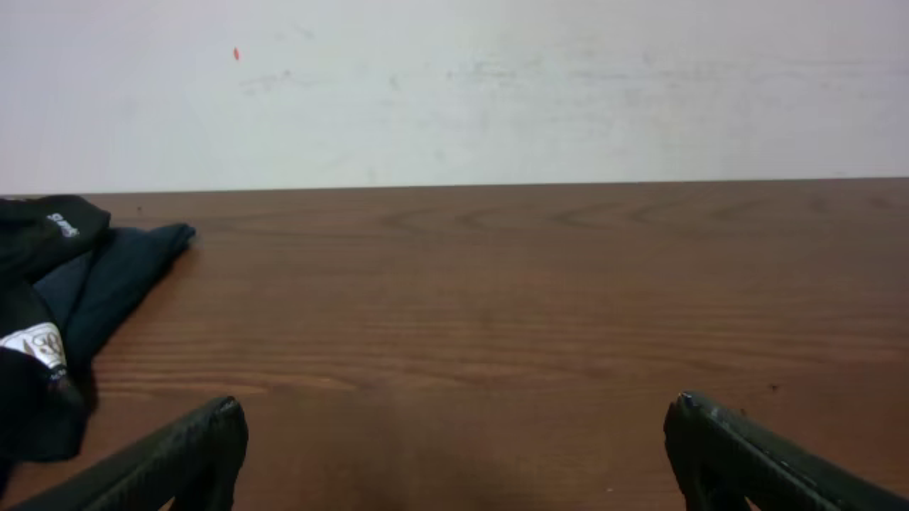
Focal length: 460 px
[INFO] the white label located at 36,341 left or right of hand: left
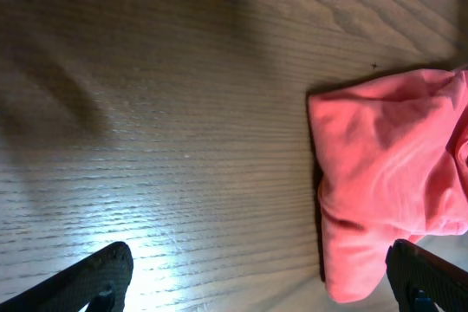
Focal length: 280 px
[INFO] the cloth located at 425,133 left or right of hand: right
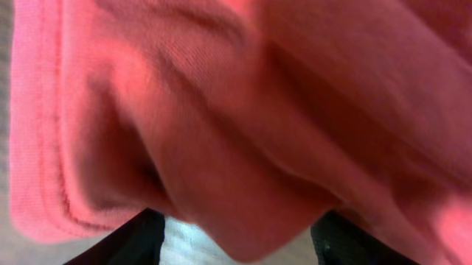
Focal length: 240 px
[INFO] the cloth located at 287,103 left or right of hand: right
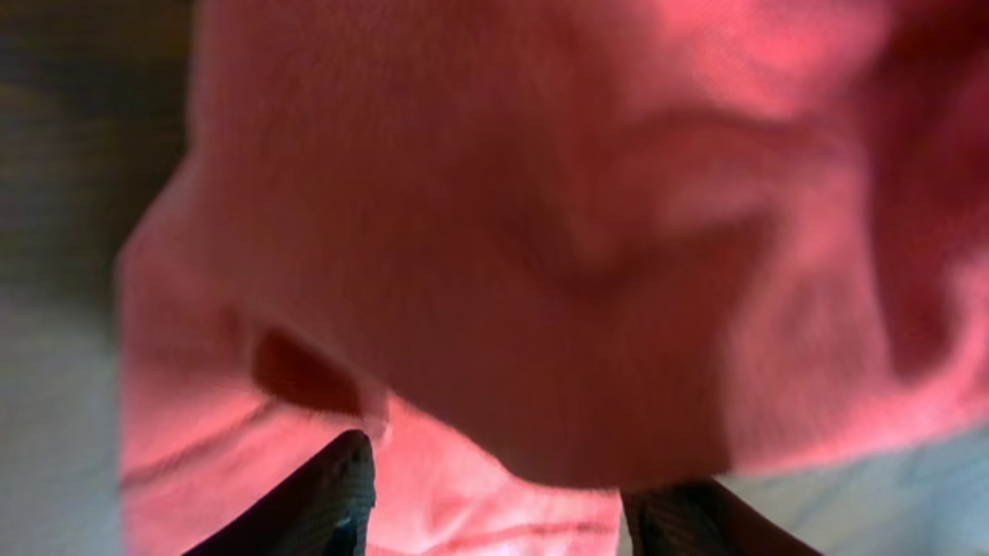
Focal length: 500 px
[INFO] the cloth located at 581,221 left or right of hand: right
